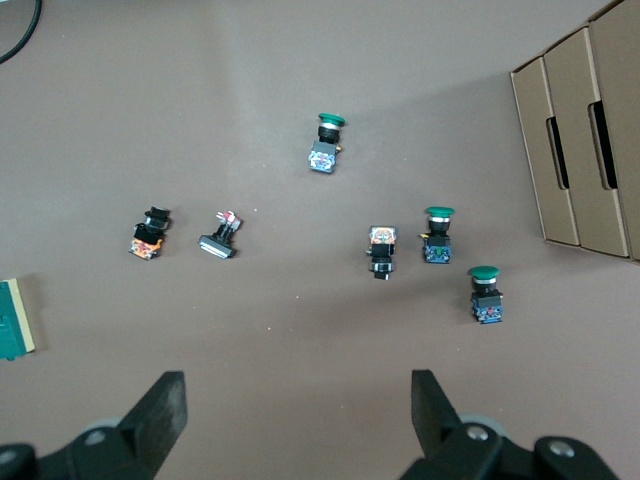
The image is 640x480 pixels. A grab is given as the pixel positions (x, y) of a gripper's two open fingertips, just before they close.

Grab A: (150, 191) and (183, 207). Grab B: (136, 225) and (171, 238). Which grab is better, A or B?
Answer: B

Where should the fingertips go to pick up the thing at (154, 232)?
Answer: [[132, 225], [174, 239]]

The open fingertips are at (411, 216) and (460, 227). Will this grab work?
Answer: Yes

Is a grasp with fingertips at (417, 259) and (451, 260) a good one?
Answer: Yes

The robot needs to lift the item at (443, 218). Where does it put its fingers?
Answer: [[433, 264], [434, 203]]

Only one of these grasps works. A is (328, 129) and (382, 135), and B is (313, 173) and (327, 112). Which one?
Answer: B

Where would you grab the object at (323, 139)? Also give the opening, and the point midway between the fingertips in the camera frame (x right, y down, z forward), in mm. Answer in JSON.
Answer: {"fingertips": [[308, 140], [348, 149]], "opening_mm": 59, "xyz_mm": [8, -138, 553]}

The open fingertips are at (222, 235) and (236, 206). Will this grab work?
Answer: No

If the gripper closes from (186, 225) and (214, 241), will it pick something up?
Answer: No

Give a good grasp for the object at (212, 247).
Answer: [[199, 232], [244, 246]]

